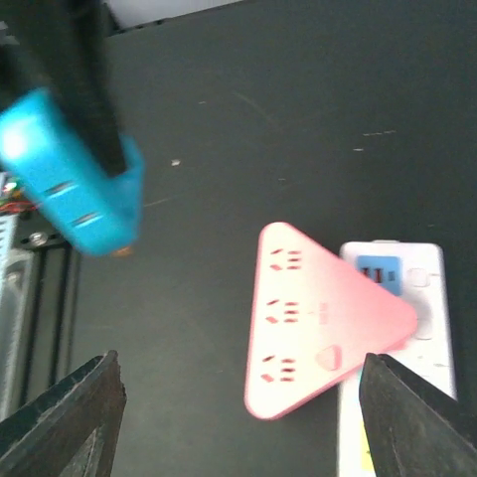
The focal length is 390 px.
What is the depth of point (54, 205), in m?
0.12
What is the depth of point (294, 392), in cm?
26.8
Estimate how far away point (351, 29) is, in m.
0.47
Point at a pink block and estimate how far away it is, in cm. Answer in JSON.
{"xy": [321, 315], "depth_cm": 28.5}
